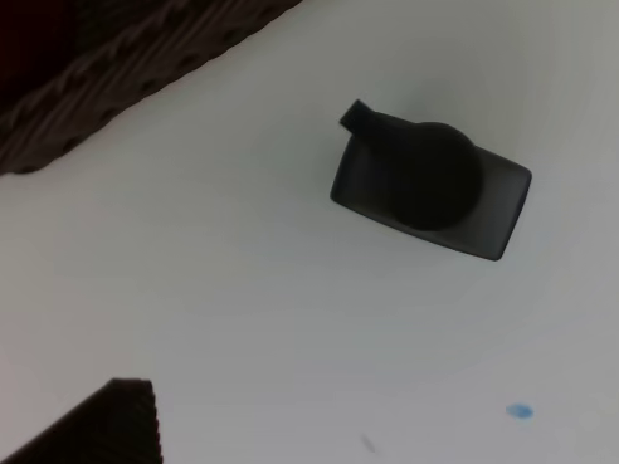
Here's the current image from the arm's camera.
Q: What's the approach distance from the fingertips to the green bottle seen at (428, 176)? Tell me briefly.
A: 90mm forward.
Q: In which direction and by how much should the end effector translate sideways to align with the green bottle seen at (428, 176)? Tell me briefly.
A: 10mm right.
